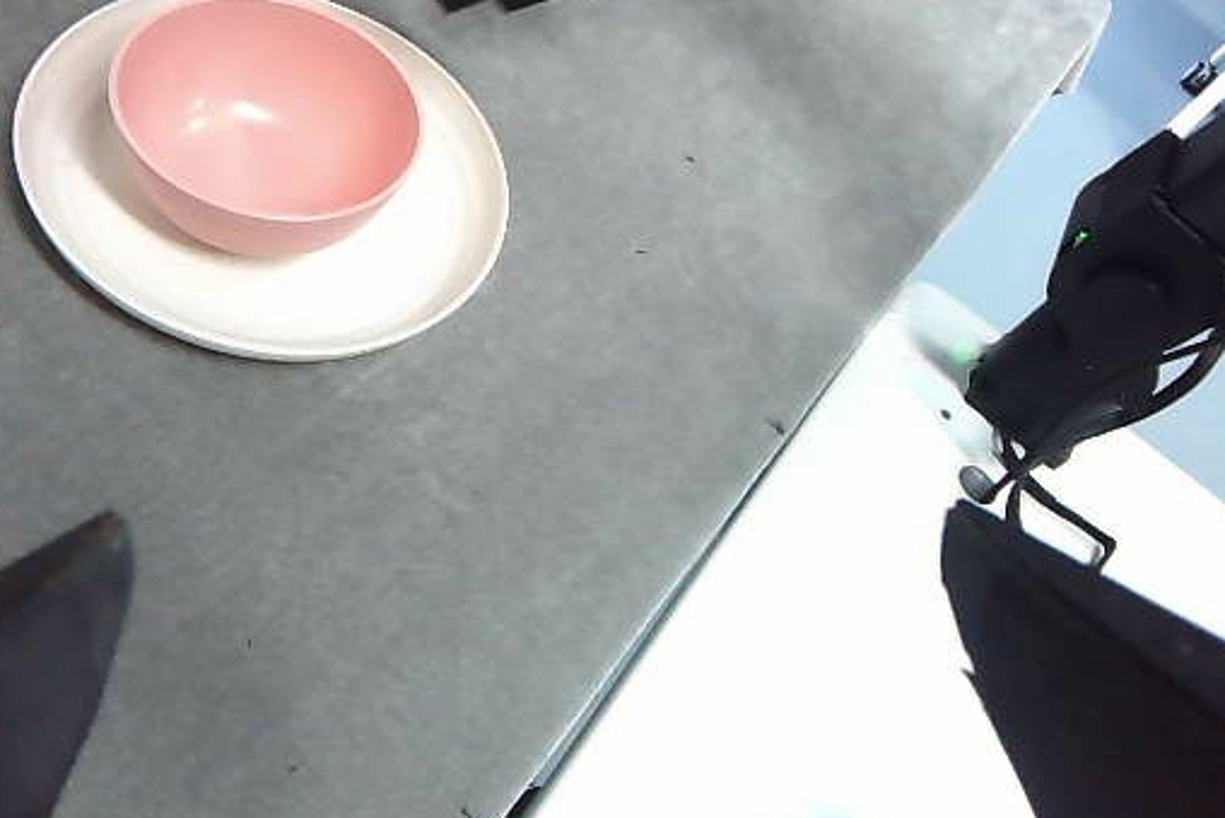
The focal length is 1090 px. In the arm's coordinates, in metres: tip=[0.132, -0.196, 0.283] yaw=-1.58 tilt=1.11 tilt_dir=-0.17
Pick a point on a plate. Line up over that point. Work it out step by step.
Plate: pixel (348, 298)
Going straight down, the gripper lands: below the picture
Gap right in the picture ≈ -0.006 m
Gap up in the picture ≈ 0.233 m
Picture right, in the arm's axes = (cos(yaw), sin(yaw)) = (cos(-1.58), sin(-1.58)) = (-0.009, -1.000)
Picture up, in the arm's axes = (-sin(yaw), cos(yaw)) = (1.000, -0.009)
Move = gap right · picture right + gap up · picture up = -0.006 · (-0.009, -1.000) + 0.233 · (1.000, -0.009) = (0.233, 0.004) m
New position = tip + move = (0.132, -0.196) + (0.233, 0.004) = (0.365, -0.192) m
Distance to move = √(0.233² + 0.004²) = 0.233 m
Lined up already (within 0.02 m)? 0.233 ≥ 0.02, so no
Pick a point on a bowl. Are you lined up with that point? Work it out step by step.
Bowl: pixel (268, 121)
Going straight down, the gripper lands: below the picture
Gap right in the picture ≈ -0.052 m
Gap up in the picture ≈ 0.312 m
Picture right, in the arm's axes = (cos(yaw), sin(yaw)) = (cos(-1.58), sin(-1.58)) = (-0.009, -1.000)
Picture up, in the arm's axes = (-sin(yaw), cos(yaw)) = (1.000, -0.009)
Move = gap right · picture right + gap up · picture up = -0.052 · (-0.009, -1.000) + 0.312 · (1.000, -0.009) = (0.312, 0.049) m
New position = tip + move = (0.132, -0.196) + (0.312, 0.049) = (0.444, -0.147) m
Distance to move = √(0.312² + 0.049²) = 0.316 m
Lined up (within 0.02 m)? 0.316 ≥ 0.02, so no
